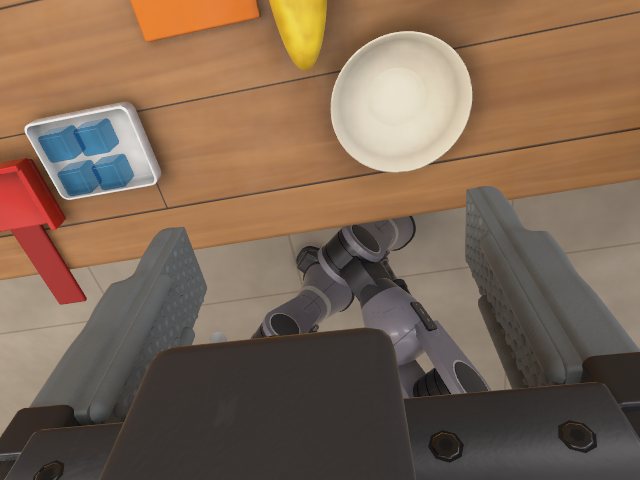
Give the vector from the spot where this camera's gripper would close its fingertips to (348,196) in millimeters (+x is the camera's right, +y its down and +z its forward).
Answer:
(35, -58, 432)

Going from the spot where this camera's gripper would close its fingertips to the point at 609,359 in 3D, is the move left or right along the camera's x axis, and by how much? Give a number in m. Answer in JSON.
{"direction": "right", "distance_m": 0.050}

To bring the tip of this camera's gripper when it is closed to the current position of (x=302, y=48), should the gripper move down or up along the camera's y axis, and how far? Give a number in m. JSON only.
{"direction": "up", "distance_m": 0.189}

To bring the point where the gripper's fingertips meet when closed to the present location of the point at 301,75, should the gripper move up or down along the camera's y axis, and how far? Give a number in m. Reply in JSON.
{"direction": "up", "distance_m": 0.186}

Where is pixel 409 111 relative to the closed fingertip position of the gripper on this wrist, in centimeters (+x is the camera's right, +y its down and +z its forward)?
(10.1, -14.9, 36.3)

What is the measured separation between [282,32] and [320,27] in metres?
0.038

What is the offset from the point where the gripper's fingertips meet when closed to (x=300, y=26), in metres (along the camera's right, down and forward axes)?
(-0.021, -0.205, 0.272)

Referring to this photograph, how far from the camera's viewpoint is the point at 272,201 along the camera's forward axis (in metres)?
0.595

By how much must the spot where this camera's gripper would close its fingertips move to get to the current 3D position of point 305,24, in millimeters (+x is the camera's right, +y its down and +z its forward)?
(-16, -207, 272)

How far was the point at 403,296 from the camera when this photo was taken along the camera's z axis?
2.868 feet

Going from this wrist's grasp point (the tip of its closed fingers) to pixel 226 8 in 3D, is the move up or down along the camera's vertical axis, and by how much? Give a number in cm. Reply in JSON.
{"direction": "up", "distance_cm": 24.1}

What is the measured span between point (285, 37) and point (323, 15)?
1.66 inches

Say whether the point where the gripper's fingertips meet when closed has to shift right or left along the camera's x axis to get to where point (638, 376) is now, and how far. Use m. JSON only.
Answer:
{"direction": "right", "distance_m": 0.052}

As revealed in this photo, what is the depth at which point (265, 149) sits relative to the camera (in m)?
0.556

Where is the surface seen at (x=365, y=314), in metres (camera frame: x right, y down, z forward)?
(0.089, 0.146, 0.884)

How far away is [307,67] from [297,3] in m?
0.061

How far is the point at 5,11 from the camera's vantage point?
47.7 cm

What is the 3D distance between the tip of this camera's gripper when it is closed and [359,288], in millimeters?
771

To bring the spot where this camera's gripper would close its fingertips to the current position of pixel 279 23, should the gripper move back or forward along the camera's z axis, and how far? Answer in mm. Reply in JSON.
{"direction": "forward", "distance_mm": 280}

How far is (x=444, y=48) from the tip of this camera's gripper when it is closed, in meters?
0.374
